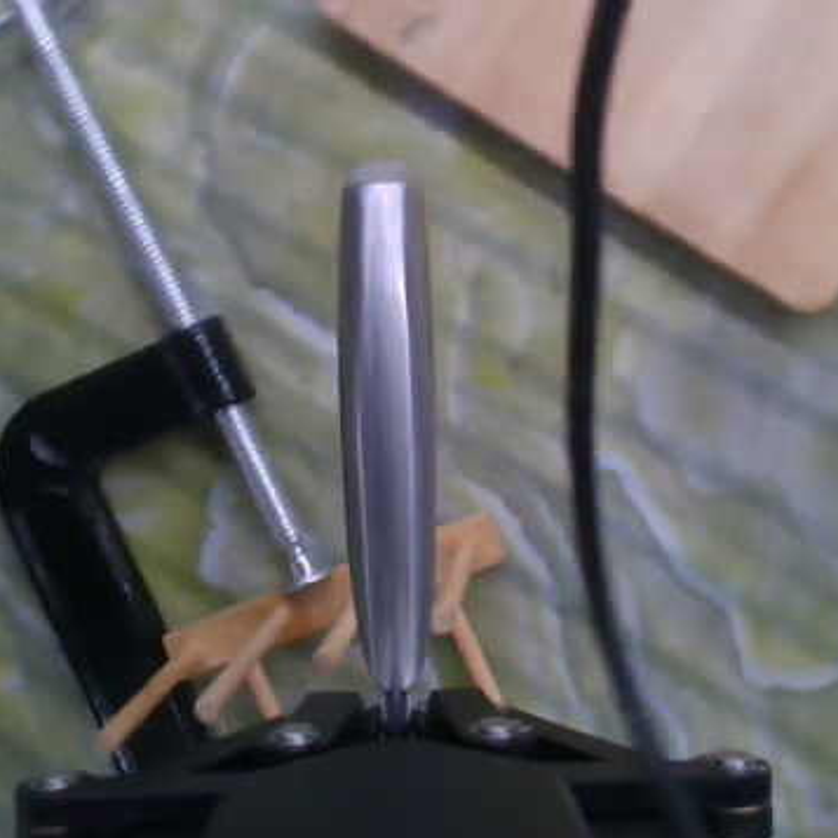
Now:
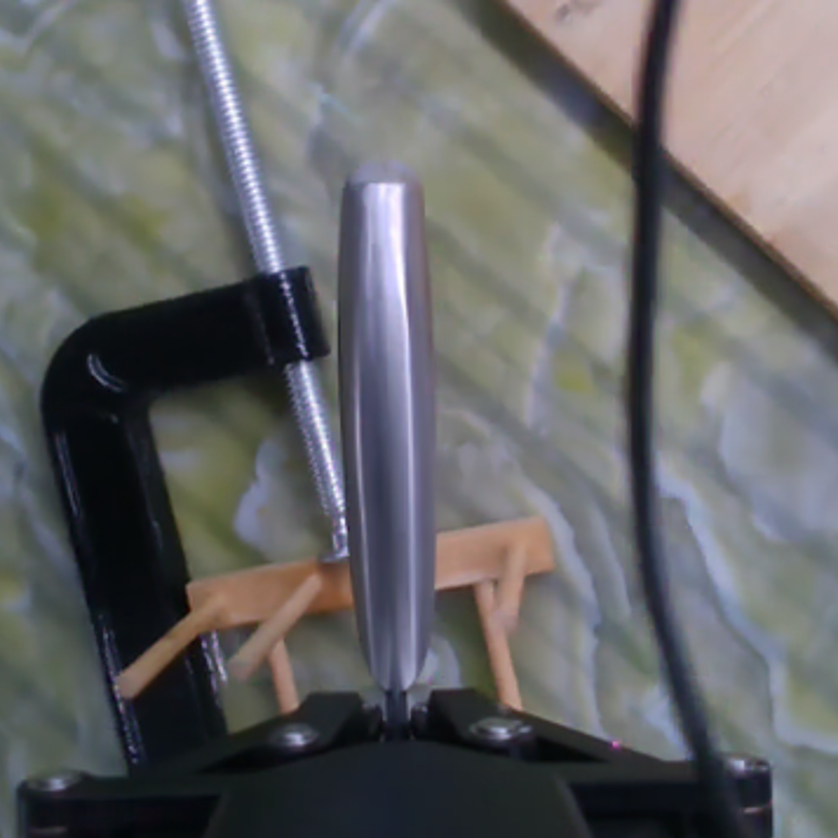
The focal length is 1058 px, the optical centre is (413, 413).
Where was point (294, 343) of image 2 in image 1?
[219, 390]
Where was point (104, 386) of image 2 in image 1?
[49, 462]
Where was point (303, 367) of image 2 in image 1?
[233, 411]
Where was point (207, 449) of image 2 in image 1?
[160, 504]
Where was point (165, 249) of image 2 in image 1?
[87, 322]
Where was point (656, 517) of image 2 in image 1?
[596, 490]
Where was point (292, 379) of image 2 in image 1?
[224, 424]
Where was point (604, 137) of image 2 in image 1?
[472, 139]
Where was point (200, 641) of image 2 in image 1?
[185, 690]
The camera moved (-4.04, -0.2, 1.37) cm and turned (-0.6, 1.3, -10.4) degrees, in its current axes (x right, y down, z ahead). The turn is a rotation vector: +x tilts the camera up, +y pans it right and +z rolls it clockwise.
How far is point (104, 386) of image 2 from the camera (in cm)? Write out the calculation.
Same point in image 1: (49, 462)
Lens distortion: small
Corrected for the turn = (49, 462) rotated by (0.6, -1.3, 10.4) degrees = (20, 382)
Disparity in x = 20 - 104 = -84 px
Pixels from centre = 20 - 413 = -393 px
Depth = (focal length × move right - pixels from centre × move ahead) / disparity = (1058 × (-4.04) - (-393) × 1.37) / (-84) = (-4274.32 - (-538.41)) / (-84) = -3735.91 / (-84) = 44.5 cm
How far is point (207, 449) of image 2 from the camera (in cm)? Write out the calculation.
Same point in image 1: (160, 504)
Lens distortion: small
Corrected for the turn = (160, 504) rotated by (0.6, -1.3, 10.4) degrees = (123, 444)
Disparity in x = 123 - 207 = -84 px
Pixels from centre = 123 - 413 = -290 px
Depth = (focal length × move right - pixels from centre × move ahead) / disparity = (1058 × (-4.04) - (-290) × 1.37) / (-84) = (-4274.32 - (-397.3)) / (-84) = -3877.02 / (-84) = 46.2 cm
